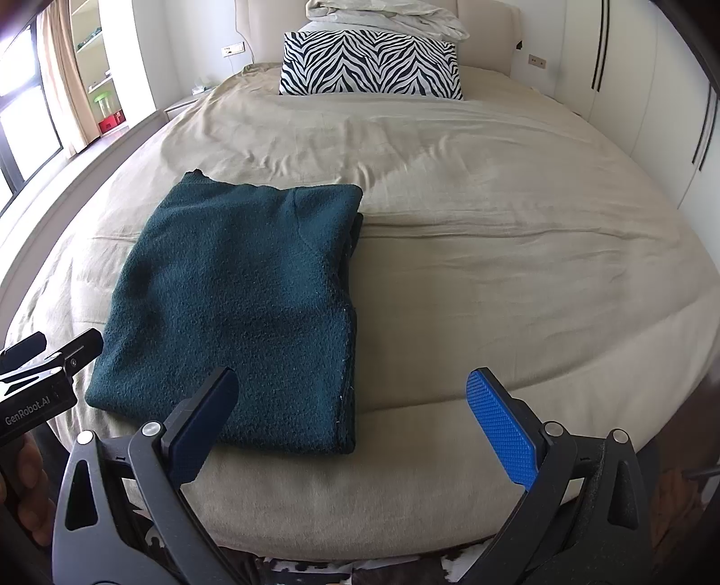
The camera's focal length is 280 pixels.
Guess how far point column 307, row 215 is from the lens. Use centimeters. 24.1
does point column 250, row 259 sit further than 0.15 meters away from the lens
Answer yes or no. yes
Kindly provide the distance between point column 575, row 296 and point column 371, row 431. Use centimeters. 24.1
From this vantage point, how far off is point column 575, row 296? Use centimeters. 21.8
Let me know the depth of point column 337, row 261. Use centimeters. 19.5
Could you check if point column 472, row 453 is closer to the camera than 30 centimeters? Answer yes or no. yes
